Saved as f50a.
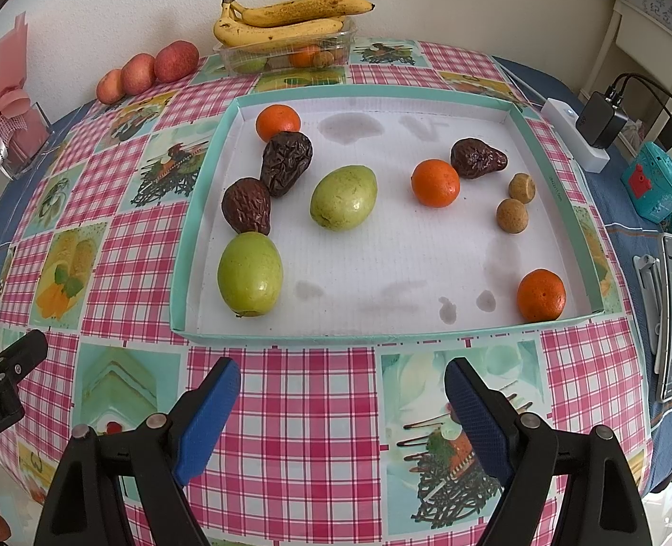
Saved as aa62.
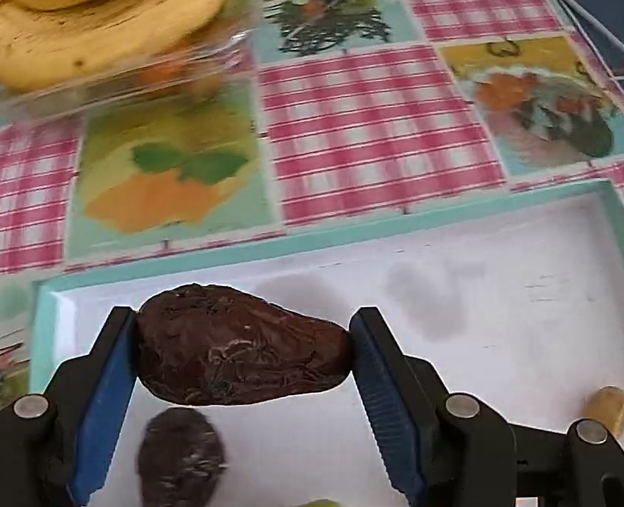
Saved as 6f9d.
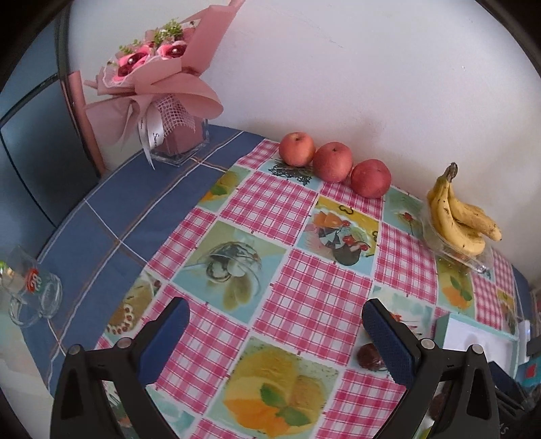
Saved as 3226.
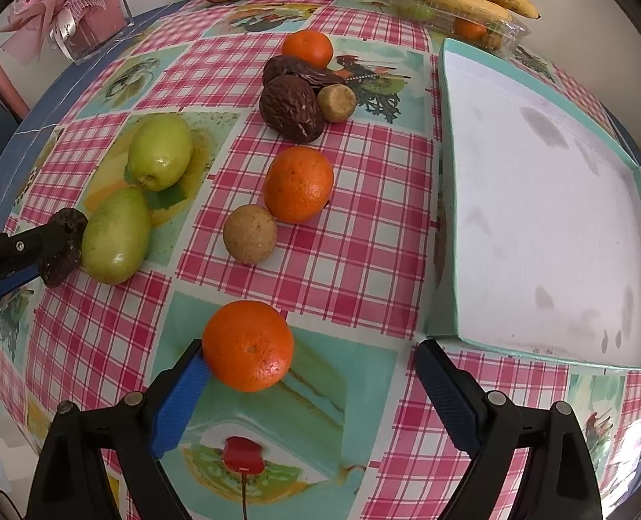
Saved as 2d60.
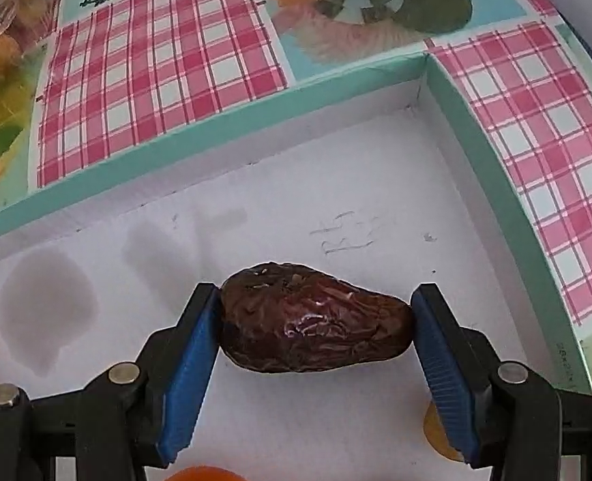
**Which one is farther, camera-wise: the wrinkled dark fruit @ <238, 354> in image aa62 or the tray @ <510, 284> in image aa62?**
tray

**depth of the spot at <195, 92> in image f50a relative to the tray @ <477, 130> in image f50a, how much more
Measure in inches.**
2.6

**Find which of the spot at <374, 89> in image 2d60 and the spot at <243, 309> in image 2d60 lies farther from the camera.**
spot at <374, 89> in image 2d60

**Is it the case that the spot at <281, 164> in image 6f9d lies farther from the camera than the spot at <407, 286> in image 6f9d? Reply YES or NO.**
YES

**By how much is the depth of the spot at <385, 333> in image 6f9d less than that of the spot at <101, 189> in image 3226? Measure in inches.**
2.7

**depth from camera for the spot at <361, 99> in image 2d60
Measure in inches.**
5.4

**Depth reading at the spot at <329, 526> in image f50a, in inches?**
4.8

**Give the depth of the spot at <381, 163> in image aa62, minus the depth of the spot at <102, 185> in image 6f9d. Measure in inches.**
-4.0

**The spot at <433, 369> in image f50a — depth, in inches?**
6.6

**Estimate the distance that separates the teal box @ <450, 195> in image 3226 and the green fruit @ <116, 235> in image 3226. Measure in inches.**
6.2

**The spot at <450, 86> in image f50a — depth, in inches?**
11.7

